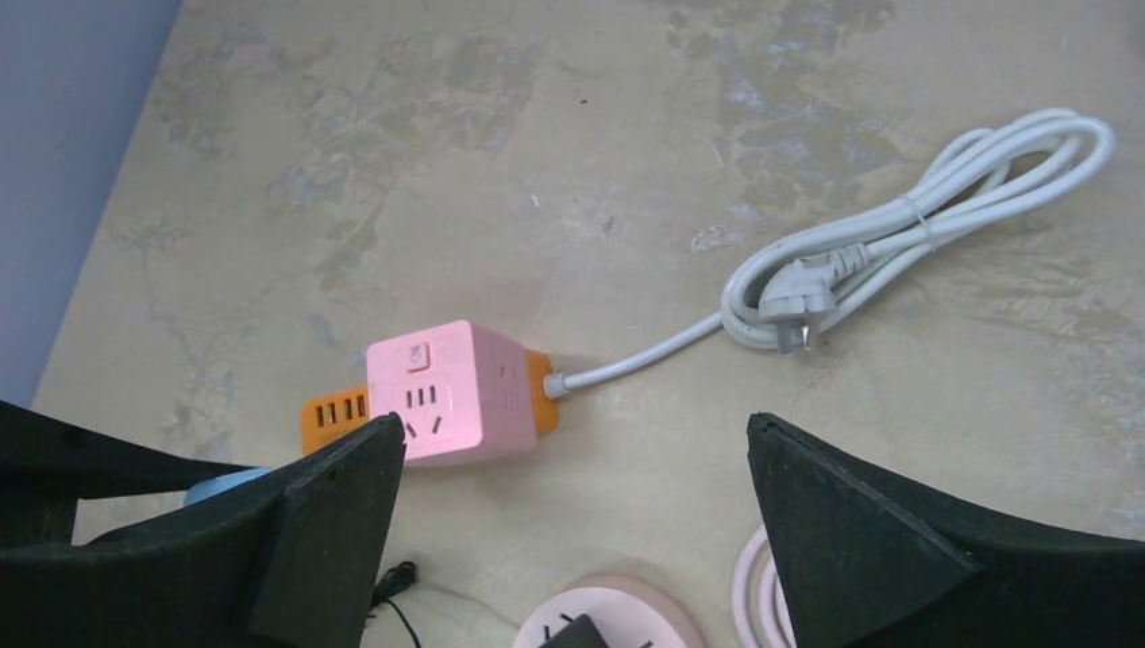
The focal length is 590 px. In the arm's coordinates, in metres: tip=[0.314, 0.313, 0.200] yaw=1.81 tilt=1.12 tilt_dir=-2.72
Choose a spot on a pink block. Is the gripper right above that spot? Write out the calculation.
Pink block: pixel (447, 371)
Spot straight below the gripper: (698, 468)
Error right in the picture ≈ -0.094 m
Error up in the picture ≈ 0.040 m
Picture right, in the arm's axes = (cos(yaw), sin(yaw)) = (cos(1.81), sin(1.81)) = (-0.237, 0.972)
Picture up, in the arm's axes = (-sin(yaw), cos(yaw)) = (-0.972, -0.237)
Move = error right × picture right + error up × picture up = -0.094 × (-0.237, 0.972) + 0.040 × (-0.972, -0.237) = (-0.017, -0.101) m
Goal = tip + move = (0.314, 0.313) + (-0.017, -0.101) = (0.297, 0.212) m
Distance to move = √((-0.017)² + (-0.101)²) = 0.102 m
Lined up (within 0.02 m)? 0.102 ≥ 0.02, so no
